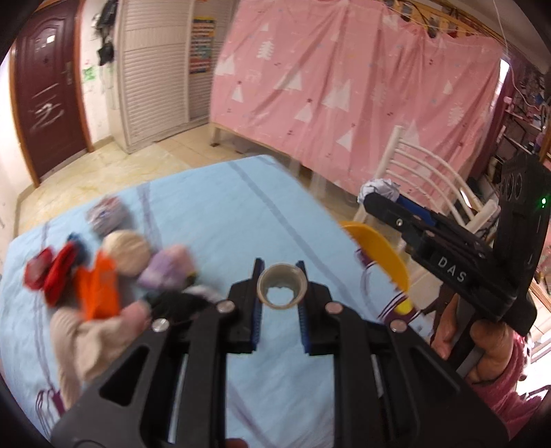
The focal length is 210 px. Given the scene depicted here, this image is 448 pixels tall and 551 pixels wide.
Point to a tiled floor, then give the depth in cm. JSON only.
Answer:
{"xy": [103, 161], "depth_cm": 152.9}

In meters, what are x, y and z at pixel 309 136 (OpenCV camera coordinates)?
(0.203, -0.544, 1.347)

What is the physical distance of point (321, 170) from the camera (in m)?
1.378

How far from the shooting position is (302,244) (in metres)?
0.263

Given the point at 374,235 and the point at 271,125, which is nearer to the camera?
the point at 374,235

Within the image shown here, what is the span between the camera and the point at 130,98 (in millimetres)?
1339

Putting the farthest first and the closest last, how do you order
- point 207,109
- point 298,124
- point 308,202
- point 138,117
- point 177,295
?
point 207,109 → point 138,117 → point 298,124 → point 308,202 → point 177,295

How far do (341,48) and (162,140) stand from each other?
188.4 centimetres

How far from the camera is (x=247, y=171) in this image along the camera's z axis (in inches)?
13.99

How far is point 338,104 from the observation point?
1177 millimetres

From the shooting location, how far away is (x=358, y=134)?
3.873 feet

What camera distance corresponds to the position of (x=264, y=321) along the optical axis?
184mm

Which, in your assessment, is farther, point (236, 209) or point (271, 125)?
point (271, 125)

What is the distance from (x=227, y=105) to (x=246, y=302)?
1812mm

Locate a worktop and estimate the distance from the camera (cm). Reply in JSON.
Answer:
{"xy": [220, 220], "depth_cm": 27.0}

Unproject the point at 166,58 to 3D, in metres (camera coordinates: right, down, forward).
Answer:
(-1.064, -1.507, 1.372)

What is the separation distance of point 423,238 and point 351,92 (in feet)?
4.348

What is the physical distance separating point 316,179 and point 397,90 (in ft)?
2.733

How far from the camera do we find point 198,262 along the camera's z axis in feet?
0.726
